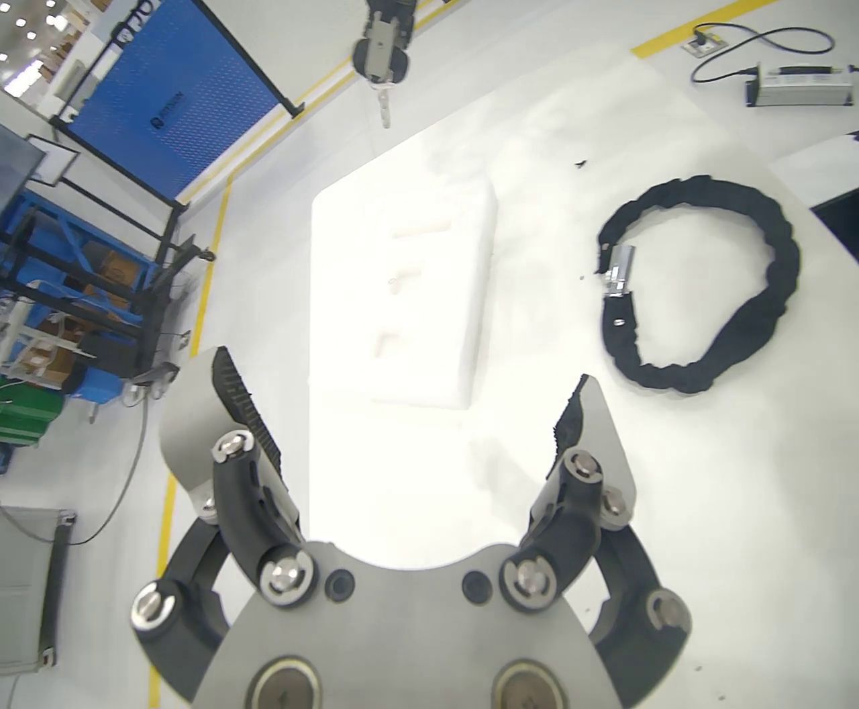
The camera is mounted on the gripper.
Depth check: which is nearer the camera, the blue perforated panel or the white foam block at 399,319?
In this photo, of the blue perforated panel and the white foam block at 399,319, the one closer to the camera is the white foam block.

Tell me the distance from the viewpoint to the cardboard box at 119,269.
Looking through the camera, the cardboard box at 119,269 is about 97.6 inches away.

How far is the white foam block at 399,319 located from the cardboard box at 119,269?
The straight-line distance between the white foam block at 399,319 and the cardboard box at 119,269 is 126.8 inches.

